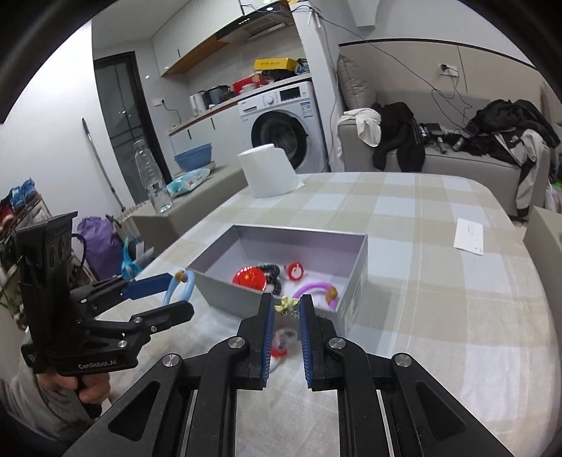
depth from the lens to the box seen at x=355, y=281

17.5 cm

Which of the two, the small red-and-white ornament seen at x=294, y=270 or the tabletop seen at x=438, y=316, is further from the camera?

the small red-and-white ornament

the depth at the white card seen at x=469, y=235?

24.1 cm

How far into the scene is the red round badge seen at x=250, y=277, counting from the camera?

25.0 cm

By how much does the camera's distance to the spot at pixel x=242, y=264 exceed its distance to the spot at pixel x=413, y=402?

27.2 cm

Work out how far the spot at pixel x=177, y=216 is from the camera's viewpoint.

50.9 cm

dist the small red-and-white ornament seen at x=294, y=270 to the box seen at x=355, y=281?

9.8 cm

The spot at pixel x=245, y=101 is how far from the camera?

132.6 cm

